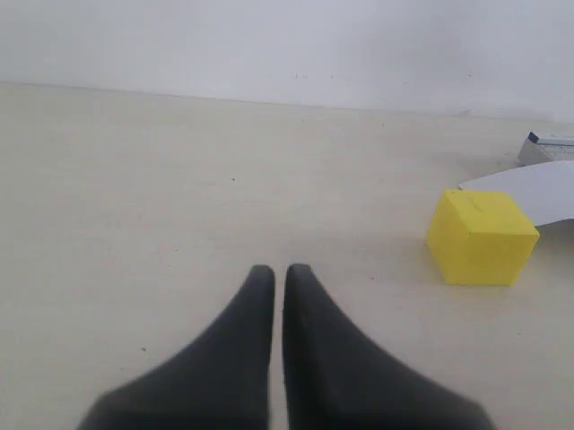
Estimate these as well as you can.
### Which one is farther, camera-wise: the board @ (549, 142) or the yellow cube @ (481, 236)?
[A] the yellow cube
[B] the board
[B]

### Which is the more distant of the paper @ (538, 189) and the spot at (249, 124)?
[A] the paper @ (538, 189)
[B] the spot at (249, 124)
[B]

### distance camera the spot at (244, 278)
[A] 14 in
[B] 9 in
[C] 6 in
[A]

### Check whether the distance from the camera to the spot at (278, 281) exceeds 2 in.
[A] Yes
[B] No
[A]

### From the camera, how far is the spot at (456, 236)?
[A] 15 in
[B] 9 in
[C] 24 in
[A]

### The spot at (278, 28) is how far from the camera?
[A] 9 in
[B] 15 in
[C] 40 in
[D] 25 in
[D]

